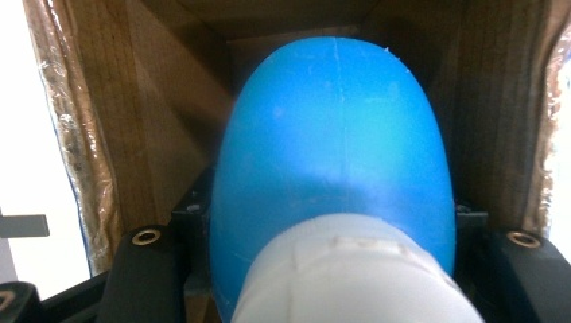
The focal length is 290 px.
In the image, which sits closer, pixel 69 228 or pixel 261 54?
pixel 261 54

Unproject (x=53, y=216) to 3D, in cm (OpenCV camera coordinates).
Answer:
(-21.6, 5.1, 27.0)

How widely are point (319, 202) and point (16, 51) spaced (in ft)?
0.983

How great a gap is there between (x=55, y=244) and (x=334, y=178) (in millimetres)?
323

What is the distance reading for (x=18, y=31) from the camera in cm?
23.2

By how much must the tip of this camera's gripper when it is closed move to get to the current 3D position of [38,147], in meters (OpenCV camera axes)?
(-0.227, -0.019, 0.142)

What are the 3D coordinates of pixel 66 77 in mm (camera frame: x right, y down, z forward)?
(-48, -18, 63)

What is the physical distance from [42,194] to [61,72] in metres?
0.272

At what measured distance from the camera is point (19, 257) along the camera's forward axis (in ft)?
0.924

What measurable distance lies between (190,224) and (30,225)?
0.299m

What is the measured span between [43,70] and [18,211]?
0.295 metres

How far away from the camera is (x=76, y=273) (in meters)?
0.283

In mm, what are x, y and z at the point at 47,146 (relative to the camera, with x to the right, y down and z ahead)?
(-207, -13, 253)

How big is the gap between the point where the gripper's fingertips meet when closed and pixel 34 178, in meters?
0.280

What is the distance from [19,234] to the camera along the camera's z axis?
0.276m

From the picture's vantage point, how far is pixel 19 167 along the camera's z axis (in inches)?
10.24

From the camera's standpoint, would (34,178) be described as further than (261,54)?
Yes

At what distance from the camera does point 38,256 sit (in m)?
0.281

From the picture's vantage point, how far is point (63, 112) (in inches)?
2.53

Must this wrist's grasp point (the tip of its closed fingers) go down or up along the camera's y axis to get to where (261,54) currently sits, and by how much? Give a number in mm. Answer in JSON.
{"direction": "up", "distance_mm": 93}

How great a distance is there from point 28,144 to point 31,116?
0.026 meters

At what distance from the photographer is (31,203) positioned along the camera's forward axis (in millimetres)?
268

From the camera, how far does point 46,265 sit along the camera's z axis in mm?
282
